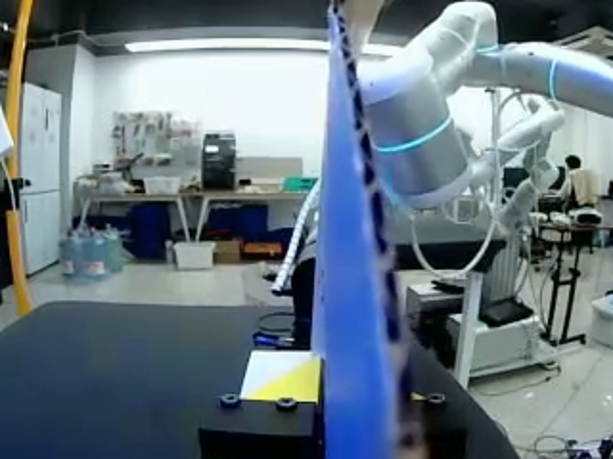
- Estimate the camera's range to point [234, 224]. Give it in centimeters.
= 439.3
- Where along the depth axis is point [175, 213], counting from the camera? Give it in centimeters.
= 444.3
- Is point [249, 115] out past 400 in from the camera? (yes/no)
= No.
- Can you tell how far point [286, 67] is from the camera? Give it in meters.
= 4.642
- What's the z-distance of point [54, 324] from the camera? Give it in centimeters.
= 58.4
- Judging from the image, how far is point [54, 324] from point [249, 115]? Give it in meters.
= 4.380
